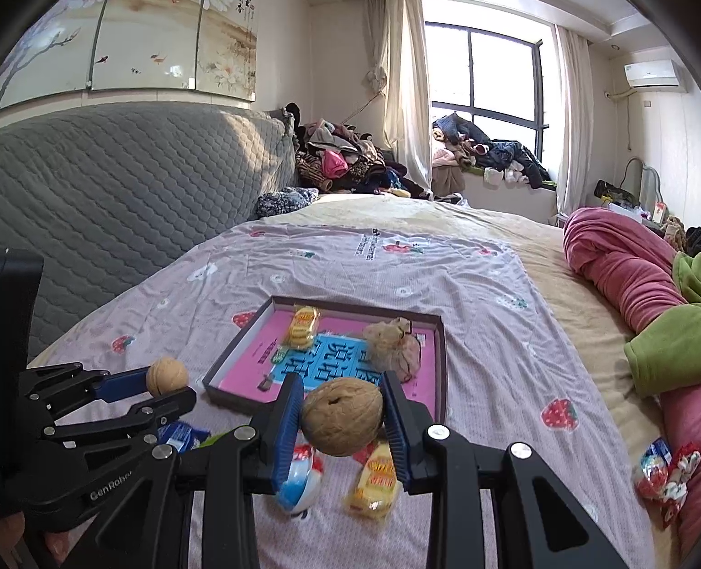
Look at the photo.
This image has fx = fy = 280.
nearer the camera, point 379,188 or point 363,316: Point 363,316
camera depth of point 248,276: 0.618 m
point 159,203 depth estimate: 0.722 m
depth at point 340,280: 0.596 m
